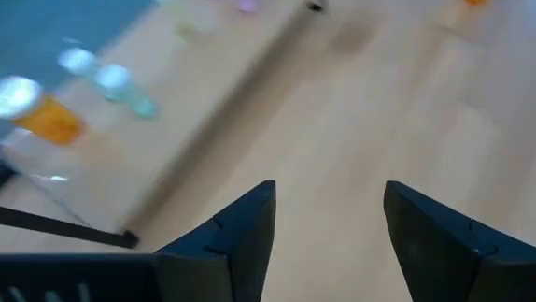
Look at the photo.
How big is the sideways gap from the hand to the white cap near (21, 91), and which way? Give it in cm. My estimate is 28 centimetres left.
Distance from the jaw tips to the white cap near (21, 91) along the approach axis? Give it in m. Roughly 0.19 metres.
